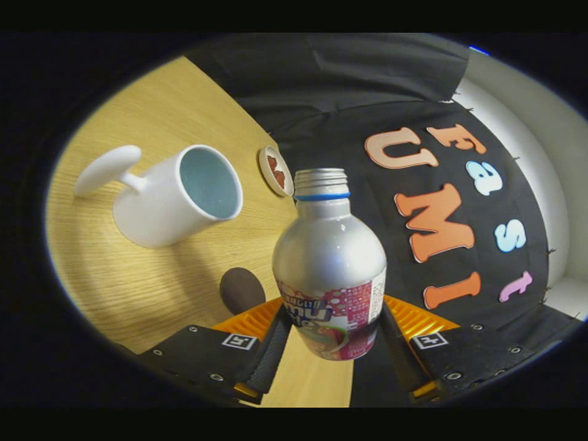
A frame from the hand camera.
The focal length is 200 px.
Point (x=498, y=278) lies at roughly 52.9cm from the camera.
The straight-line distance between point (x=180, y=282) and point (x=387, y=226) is 77.3cm.
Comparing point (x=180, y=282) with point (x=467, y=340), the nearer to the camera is point (x=467, y=340).
